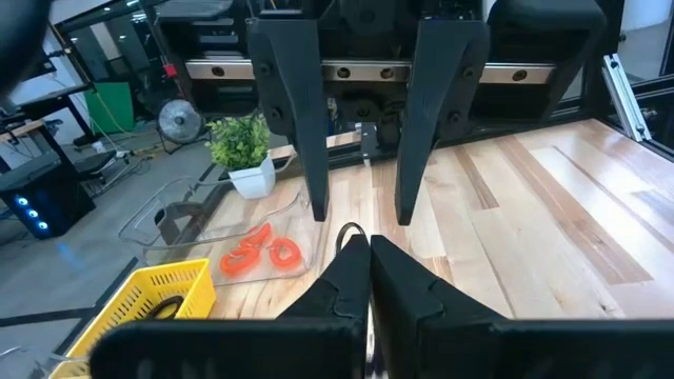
(1) Please report the distance between the lens and the spot at column 94, row 101. Give it in m.
Solution: roughly 4.45 m
(2) Could you check which is nearer to the camera, the spot at column 628, row 298 or the spot at column 133, row 137?
Solution: the spot at column 628, row 298
(3) So how far away from us is the spot at column 491, row 47 in this picture, in m?
Solution: roughly 0.15 m
(4) Checking: how far is the spot at column 92, row 262 from my camera right now, in m?
Solution: roughly 2.53 m
(5) Please report the distance between the lens and the spot at column 32, row 343. Give it in m.
Solution: roughly 1.90 m
(6) Looking at this photo, what's the depth of the spot at column 305, row 331, in m?
Solution: roughly 0.04 m
